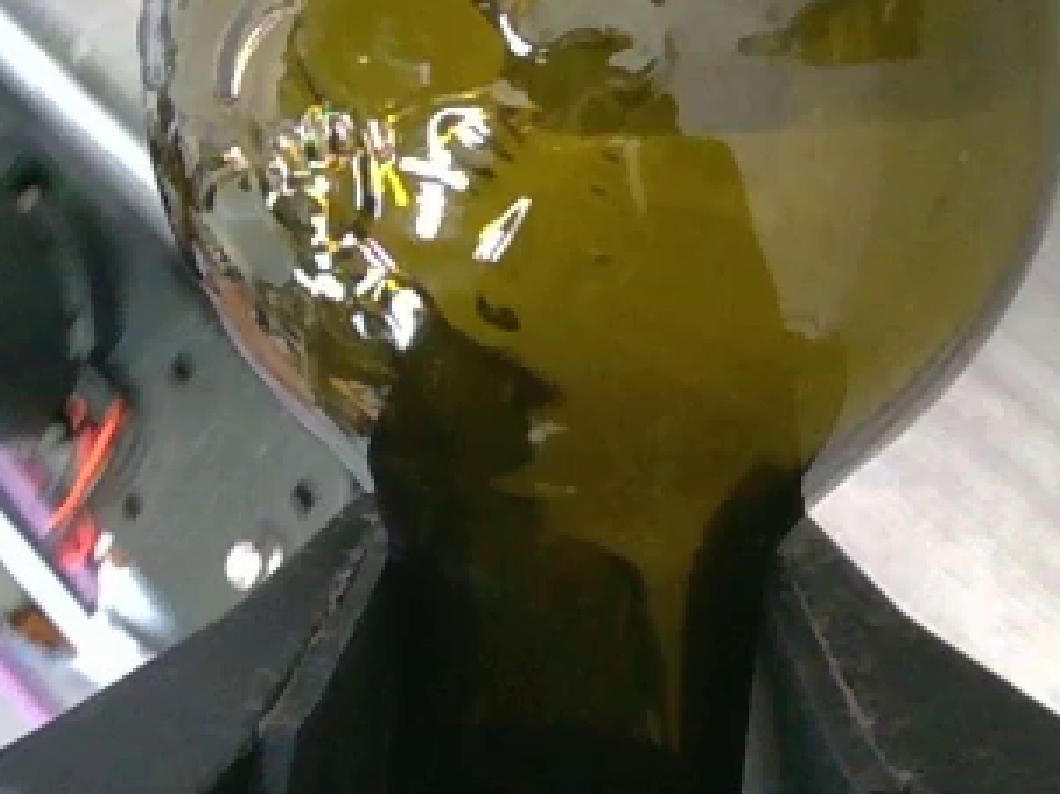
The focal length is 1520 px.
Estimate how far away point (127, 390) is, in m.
0.323
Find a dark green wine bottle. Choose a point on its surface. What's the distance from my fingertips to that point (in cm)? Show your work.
Where the fingertips would meet: pixel (570, 521), depth ~ 14.9 cm
Dark green wine bottle: pixel (603, 82), depth ~ 9.0 cm
Ahead = object depth - fingertip depth = 9.0 - 14.9 = -5.9 cm
Right of the fingertips ~ 0.3 cm
Down from the fingertips ~ -3.3 cm
Straight-line distance = sqrt(ahead**2 + right**2 + down**2) = sqrt((-5.9)**2 + 0.3**2 + (-3.3)**2) = 6.8 cm
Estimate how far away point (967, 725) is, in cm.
8.7
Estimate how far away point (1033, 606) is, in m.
0.222
